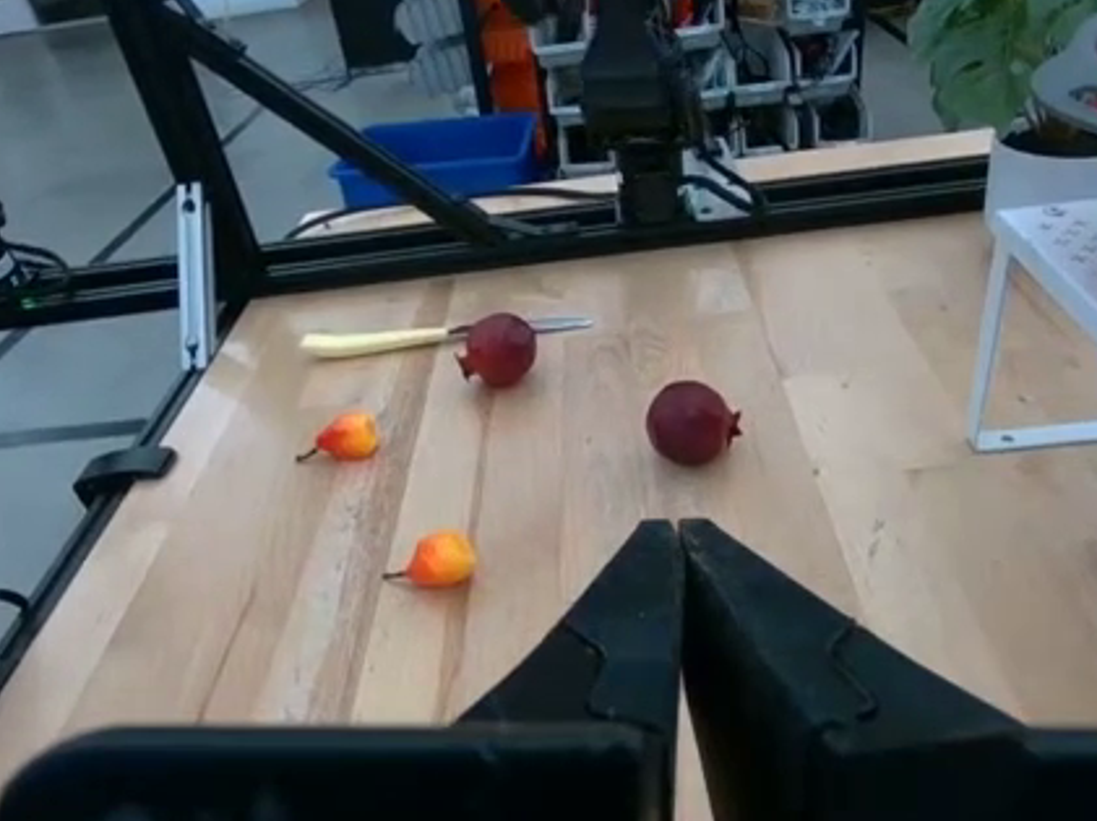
> What does the fruit located at 691,418 measure across?
~4.6 cm
> i need the depth for the fruit located at 691,418
~46.3 cm
